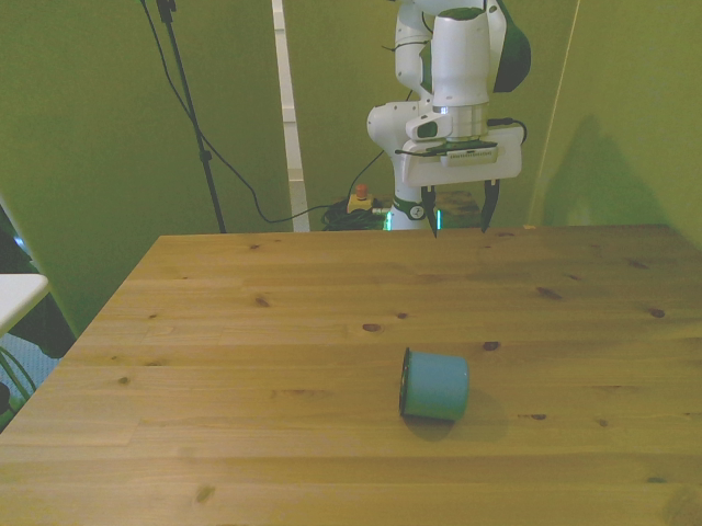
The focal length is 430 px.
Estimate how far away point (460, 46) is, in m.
0.606
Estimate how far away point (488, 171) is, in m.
0.707
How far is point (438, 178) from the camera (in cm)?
71.3
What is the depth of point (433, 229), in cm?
76.2
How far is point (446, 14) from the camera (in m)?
0.613
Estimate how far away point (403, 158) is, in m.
0.701
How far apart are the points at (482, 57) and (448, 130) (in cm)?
10.9
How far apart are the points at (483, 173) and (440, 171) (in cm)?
7.1
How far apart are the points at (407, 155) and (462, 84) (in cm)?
12.9
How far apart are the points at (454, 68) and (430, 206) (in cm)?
22.1
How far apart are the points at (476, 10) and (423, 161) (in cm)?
22.2
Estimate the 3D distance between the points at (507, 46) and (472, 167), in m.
0.193
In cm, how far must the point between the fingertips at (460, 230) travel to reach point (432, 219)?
6.0
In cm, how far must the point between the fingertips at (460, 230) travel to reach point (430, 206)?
7.8
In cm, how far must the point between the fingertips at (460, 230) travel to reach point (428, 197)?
9.2
